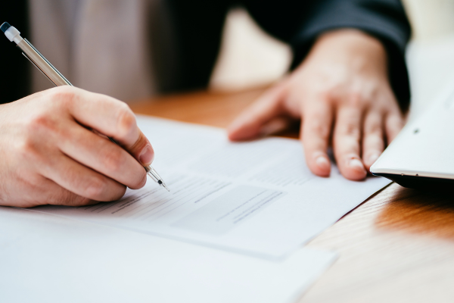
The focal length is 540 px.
1. Please determine how far apart the white paper at 228,192 and the spot at 278,107 are.
1) 0.353 m
2) 0.208 m
2
2. I'd like the distance from the camera to the white paper at 228,192.
1) 0.418 m
2) 0.248 m
3) 0.704 m
1
3. Depth reading at the spot at 278,107?
1) 0.602 m
2) 1.028 m
3) 0.352 m
1
4. From this vantage point, how far off is the spot at 341,210?
1) 0.381 m
2) 0.136 m
3) 0.228 m
1
5. How far from the spot at 347,245 is the spot at 101,233?
1) 0.164 m
2) 0.077 m
1
6. Give me the range from the camera to the spot at 347,245.
1) 0.344 m
2) 0.563 m
1
